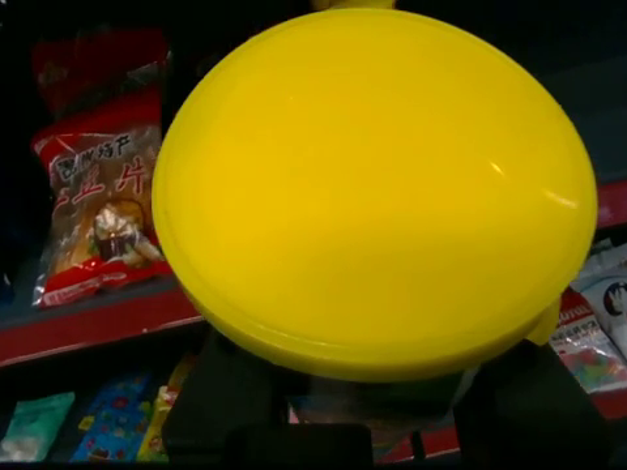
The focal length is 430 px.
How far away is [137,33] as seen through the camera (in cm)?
60.8

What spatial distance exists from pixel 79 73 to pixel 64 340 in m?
0.38

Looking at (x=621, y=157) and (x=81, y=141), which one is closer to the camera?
(x=621, y=157)

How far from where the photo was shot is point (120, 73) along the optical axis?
612mm

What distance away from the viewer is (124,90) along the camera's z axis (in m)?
0.60

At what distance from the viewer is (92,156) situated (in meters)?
0.56

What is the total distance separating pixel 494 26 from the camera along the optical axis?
0.62 meters

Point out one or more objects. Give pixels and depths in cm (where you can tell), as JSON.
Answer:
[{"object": "chip bag", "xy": [94, 196], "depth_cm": 51.9}, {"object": "held can", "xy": [375, 196]}]

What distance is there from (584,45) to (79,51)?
74.2 centimetres

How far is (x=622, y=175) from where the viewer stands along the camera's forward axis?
1.315 ft

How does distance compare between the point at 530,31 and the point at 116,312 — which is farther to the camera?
the point at 530,31

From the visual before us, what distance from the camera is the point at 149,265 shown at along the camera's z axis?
0.48 m

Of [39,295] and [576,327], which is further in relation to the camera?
[576,327]

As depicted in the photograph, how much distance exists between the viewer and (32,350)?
1.636 ft

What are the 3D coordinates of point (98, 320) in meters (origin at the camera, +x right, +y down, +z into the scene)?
(-0.241, 0.097, 0.486)

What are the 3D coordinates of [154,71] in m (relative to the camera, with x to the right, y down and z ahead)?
(-0.221, -0.230, 0.608)

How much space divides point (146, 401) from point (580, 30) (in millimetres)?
1014

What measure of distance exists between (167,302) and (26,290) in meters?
0.23
